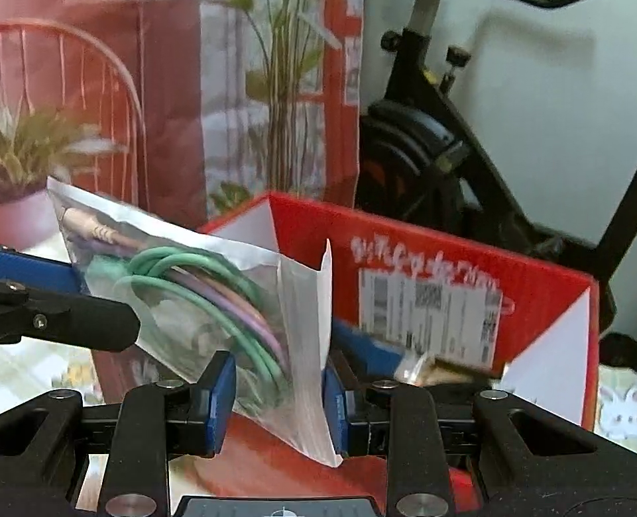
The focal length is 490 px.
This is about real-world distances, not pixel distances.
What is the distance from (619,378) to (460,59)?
75.6 centimetres

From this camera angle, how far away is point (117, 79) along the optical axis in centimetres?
66.1

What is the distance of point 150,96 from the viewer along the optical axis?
714 millimetres

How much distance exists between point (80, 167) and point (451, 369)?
582 millimetres

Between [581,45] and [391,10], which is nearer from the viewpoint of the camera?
[581,45]

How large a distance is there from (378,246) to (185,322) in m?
0.292

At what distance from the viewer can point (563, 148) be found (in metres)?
1.124

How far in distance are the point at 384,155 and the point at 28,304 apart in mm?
1087

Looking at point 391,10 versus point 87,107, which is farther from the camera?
point 391,10

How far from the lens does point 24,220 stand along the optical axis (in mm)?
632

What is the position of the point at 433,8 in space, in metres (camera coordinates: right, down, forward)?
(0.261, -0.544, 0.969)

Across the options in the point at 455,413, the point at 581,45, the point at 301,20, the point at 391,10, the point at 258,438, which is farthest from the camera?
the point at 391,10

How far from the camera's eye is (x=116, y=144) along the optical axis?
706 millimetres

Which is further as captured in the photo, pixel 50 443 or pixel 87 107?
pixel 87 107

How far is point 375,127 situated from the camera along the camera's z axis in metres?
1.151

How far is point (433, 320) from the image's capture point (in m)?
0.429

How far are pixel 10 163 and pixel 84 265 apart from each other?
534 mm

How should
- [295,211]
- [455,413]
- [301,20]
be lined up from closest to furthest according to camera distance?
1. [455,413]
2. [295,211]
3. [301,20]

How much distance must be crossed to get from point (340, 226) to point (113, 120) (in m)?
0.446

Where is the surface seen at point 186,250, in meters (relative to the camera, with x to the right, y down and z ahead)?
(-0.039, -0.002, 0.145)

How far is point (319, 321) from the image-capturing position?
12.7 cm

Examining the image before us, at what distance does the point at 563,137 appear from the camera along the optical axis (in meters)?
1.114

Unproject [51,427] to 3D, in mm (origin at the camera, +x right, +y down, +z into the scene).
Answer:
(-43, 28, 70)
